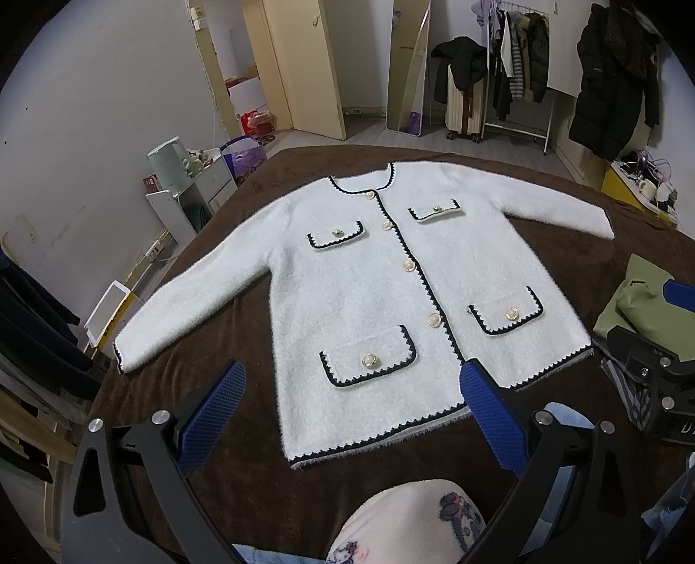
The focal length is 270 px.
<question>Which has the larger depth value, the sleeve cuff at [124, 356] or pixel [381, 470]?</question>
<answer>sleeve cuff at [124, 356]</answer>
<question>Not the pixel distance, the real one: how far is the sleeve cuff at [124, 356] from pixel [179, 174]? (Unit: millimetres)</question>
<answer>947</answer>
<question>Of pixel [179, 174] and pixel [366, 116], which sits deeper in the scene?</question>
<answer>pixel [366, 116]</answer>
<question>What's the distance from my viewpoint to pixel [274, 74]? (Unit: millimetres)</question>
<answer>1725</answer>
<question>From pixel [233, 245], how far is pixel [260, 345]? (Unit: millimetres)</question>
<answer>225</answer>
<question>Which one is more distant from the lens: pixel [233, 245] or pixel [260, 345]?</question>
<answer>pixel [233, 245]</answer>
